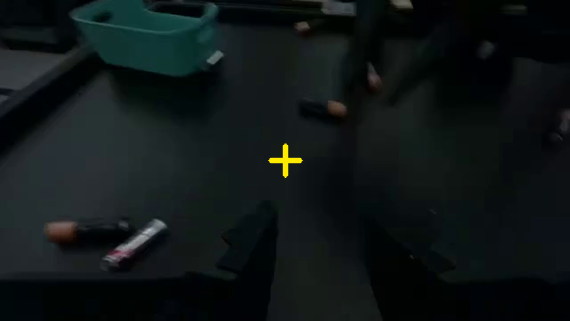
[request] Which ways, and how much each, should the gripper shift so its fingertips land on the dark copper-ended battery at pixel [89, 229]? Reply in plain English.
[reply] 143 mm left, 52 mm down and 69 mm forward to reach the dark copper-ended battery at pixel [89, 229].
